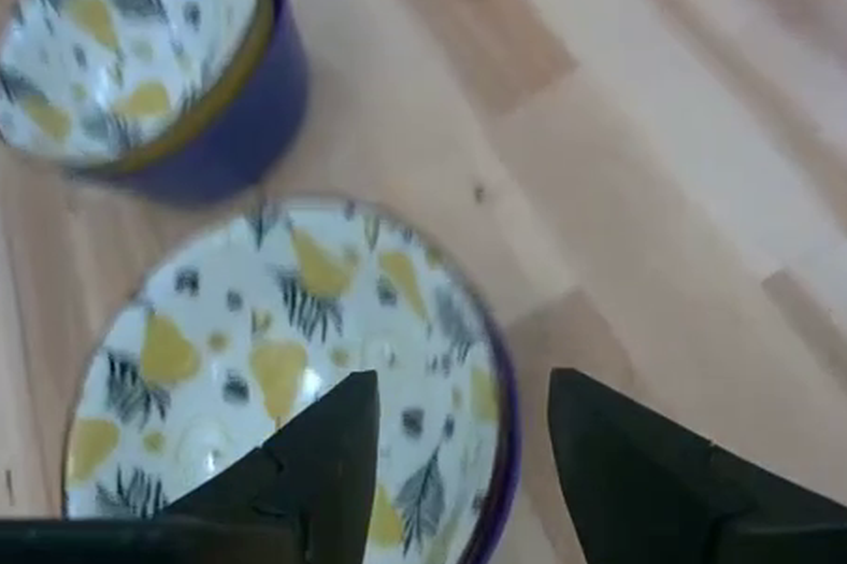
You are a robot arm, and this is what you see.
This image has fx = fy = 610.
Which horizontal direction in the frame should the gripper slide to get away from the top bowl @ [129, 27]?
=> right
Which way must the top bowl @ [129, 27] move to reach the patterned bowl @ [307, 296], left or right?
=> right
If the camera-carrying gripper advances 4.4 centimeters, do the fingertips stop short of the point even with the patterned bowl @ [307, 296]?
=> yes
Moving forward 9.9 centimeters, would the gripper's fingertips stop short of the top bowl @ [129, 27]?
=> yes
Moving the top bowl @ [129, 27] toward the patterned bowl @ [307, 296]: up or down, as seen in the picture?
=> down
